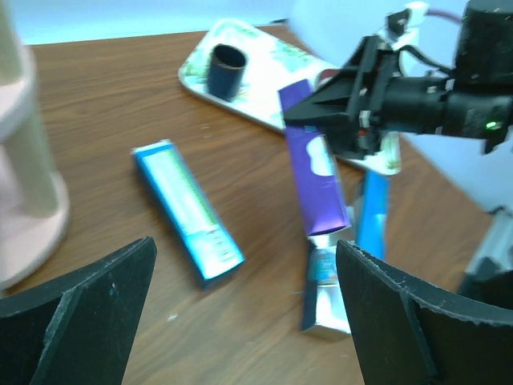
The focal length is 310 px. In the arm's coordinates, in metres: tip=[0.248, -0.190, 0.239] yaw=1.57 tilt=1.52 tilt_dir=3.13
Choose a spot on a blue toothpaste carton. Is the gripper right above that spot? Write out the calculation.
Blue toothpaste carton: at (216, 256)
Spot straight below the gripper: (177, 351)
Error right in the picture ≈ 0.023 m
Error up in the picture ≈ 0.091 m
Picture right, in the arm's axes = (cos(yaw), sin(yaw)) = (cos(1.57), sin(1.57)) = (0.001, 1.000)
Picture up, in the arm's axes = (-sin(yaw), cos(yaw)) = (-1.000, 0.001)
Move = error right × picture right + error up × picture up = 0.023 × (0.001, 1.000) + 0.091 × (-1.000, 0.001) = (-0.091, 0.023) m
Target = tip + move = (0.248, -0.190) + (-0.091, 0.023) = (0.157, -0.167) m
Distance to move = √((-0.091)² + 0.023²) = 0.094 m
Lined up (within 0.02 m)? 0.094 ≥ 0.02, so no
